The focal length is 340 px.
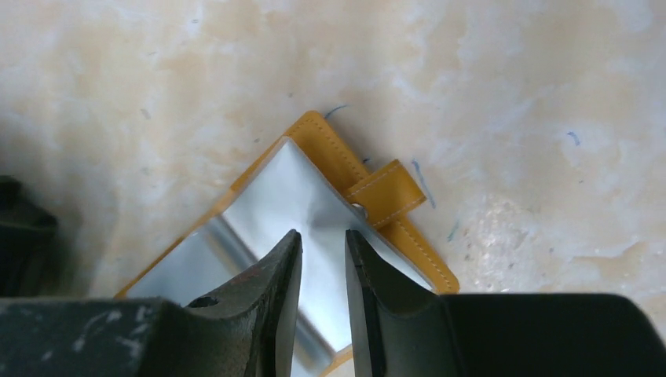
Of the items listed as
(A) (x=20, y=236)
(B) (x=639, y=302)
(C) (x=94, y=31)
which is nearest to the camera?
(B) (x=639, y=302)

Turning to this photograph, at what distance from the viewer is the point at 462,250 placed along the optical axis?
158 mm

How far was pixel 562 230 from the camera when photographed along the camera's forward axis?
149 mm

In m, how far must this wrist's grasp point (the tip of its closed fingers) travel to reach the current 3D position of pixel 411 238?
0.041

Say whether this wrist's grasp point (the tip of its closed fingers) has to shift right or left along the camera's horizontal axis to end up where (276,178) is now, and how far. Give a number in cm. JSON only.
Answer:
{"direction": "left", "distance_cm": 2.2}

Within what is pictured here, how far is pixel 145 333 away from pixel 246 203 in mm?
136

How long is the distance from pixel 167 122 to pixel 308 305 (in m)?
0.122

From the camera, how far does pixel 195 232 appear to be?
171mm

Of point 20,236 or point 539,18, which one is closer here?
point 539,18

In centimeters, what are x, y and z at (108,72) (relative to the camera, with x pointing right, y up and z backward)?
(-12.6, 6.6, -18.9)

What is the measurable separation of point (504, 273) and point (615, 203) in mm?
55

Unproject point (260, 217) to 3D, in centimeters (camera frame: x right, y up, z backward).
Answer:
(-3.5, -1.3, -16.5)

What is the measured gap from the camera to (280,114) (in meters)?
0.171

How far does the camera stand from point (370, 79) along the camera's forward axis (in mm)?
161

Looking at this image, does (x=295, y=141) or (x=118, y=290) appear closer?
(x=295, y=141)

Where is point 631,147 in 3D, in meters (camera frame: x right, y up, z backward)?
(0.126, 0.018, -0.142)

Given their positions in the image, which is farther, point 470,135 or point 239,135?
point 239,135

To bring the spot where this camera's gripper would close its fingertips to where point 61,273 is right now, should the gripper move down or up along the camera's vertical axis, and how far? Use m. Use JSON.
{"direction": "down", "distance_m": 0.030}

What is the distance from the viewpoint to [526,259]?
0.152m

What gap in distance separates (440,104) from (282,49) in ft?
0.268

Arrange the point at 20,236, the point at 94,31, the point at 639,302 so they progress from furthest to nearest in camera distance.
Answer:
the point at 94,31 > the point at 20,236 > the point at 639,302

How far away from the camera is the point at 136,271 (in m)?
0.193

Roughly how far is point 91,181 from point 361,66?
167 mm

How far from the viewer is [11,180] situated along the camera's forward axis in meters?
0.198

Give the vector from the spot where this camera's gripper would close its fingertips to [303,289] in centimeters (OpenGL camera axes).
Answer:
(-1.0, -2.7, -1.5)

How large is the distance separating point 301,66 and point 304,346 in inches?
5.42

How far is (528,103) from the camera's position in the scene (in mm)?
148
